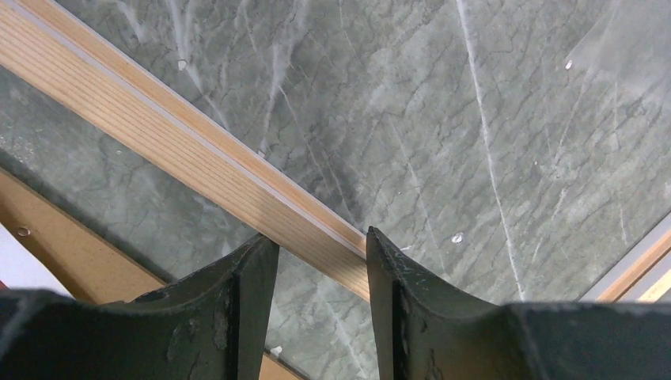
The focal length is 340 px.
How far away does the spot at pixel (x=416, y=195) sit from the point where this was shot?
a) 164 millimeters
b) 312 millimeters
a) 164 millimeters
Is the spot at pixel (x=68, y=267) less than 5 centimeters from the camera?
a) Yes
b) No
b) No
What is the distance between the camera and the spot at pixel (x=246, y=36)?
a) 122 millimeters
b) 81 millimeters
a) 122 millimeters
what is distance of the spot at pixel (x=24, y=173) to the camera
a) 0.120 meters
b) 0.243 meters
a) 0.120 meters
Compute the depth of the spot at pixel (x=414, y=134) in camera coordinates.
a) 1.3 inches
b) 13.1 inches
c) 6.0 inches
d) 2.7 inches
c) 6.0 inches
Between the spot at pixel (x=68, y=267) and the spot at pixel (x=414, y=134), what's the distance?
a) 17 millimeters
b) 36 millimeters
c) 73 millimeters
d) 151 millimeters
d) 151 millimeters
